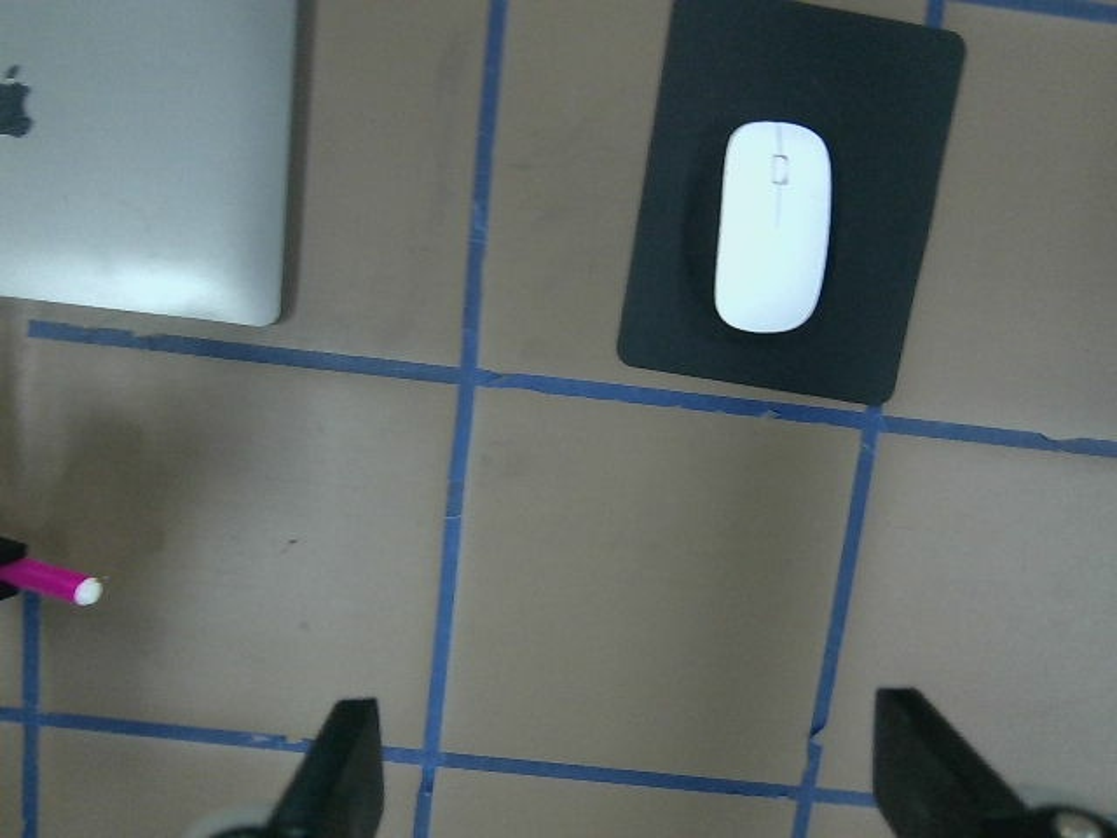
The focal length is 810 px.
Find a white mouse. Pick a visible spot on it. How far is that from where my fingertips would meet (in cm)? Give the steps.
Where the fingertips would meet: at (623, 716), depth: about 16.0 cm
White mouse: at (774, 231), depth: about 42.9 cm
Forward = object depth - fingertip depth = 42.9 - 16.0 = 26.9 cm
Right of the fingertips: about 9.8 cm
Down from the fingertips: about -15.7 cm
Straight-line distance = sqrt(forward^2 + right^2 + down^2) = sqrt(26.9^2 + 9.8^2 + (-15.7)^2) = 32.7 cm
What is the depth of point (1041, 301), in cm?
46.6
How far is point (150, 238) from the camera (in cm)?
44.5
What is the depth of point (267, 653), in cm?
49.1
